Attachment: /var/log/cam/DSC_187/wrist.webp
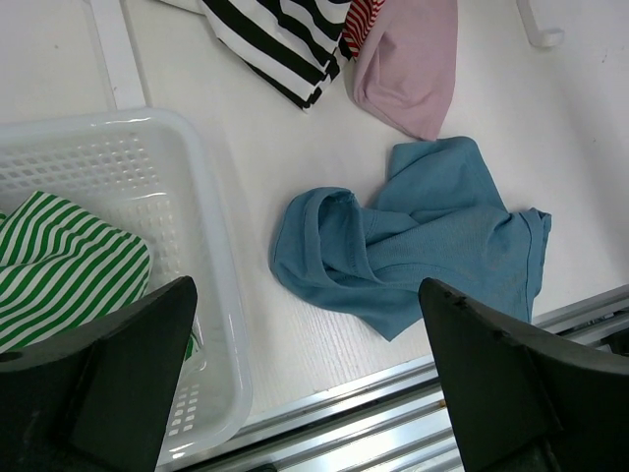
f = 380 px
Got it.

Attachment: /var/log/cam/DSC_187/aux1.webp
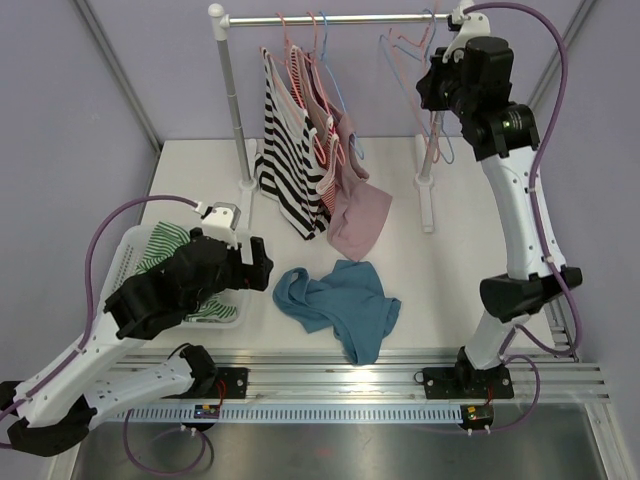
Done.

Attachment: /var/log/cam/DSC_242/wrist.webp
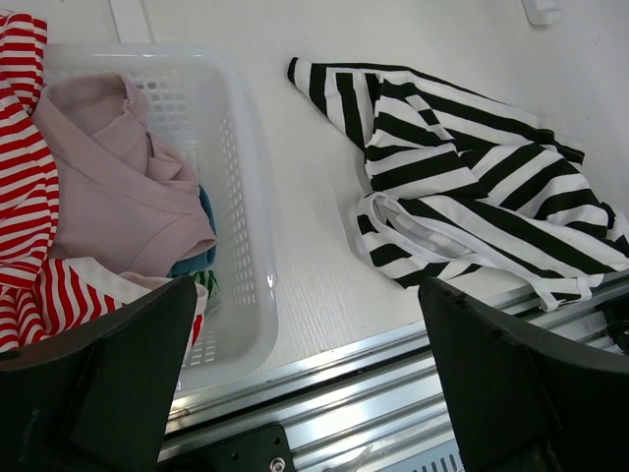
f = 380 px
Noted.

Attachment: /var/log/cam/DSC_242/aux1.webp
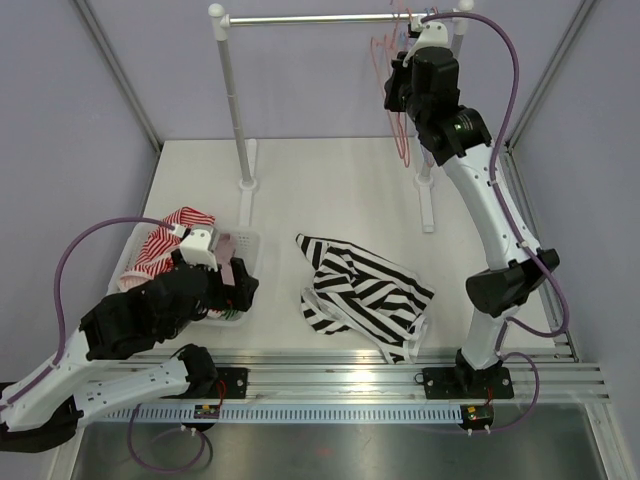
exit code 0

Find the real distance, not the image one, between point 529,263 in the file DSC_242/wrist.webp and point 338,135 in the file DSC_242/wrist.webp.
24.9 cm
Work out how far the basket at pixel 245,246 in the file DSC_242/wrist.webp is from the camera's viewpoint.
30.0 cm
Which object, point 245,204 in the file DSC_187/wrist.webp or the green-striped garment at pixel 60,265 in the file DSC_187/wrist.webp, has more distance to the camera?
point 245,204 in the file DSC_187/wrist.webp
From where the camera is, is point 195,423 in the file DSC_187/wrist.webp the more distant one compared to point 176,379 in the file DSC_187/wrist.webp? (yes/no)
yes
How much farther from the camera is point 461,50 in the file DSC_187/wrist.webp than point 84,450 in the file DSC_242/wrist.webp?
41.2 cm
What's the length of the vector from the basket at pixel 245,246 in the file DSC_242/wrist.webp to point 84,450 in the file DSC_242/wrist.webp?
22.5 cm
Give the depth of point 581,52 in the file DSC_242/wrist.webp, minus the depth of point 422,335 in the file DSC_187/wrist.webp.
11.8 cm
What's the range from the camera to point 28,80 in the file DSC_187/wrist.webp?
39.6 cm
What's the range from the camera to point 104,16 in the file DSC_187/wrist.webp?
40.2 cm
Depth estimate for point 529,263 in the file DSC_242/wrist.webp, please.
40.1 cm
